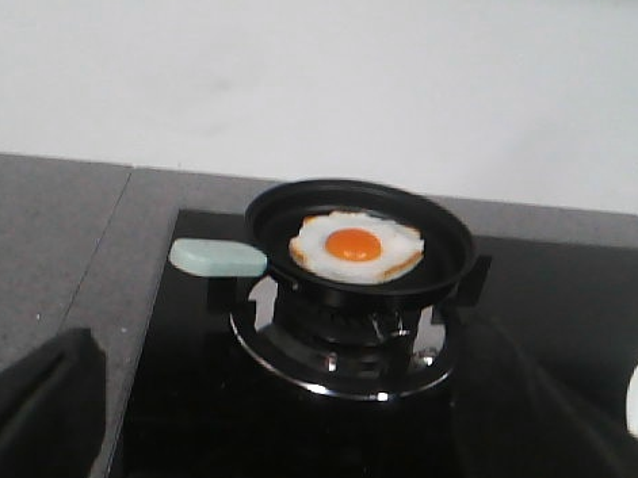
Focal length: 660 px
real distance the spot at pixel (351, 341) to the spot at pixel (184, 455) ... 13.5 cm
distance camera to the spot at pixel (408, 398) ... 45.4 cm
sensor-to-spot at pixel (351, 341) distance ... 45.8 cm
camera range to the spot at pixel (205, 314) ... 50.6 cm
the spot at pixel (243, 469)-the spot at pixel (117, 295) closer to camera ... The spot at pixel (243, 469)
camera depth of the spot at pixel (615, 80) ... 71.6 cm
